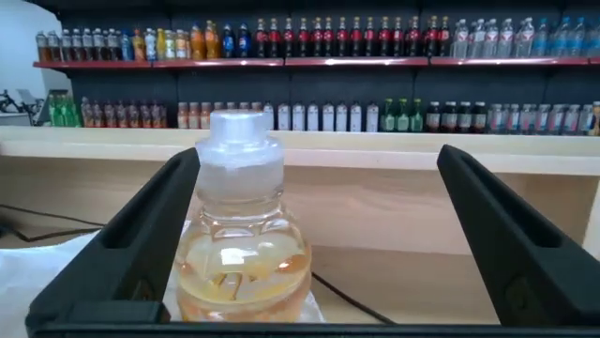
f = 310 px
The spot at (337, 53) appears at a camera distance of 163.0 cm.
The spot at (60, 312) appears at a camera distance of 5.7 cm.
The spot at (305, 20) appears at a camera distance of 163.8 cm.
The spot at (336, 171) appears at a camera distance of 42.9 cm.
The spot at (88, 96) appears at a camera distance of 193.0 cm.
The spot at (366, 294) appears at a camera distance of 36.7 cm.
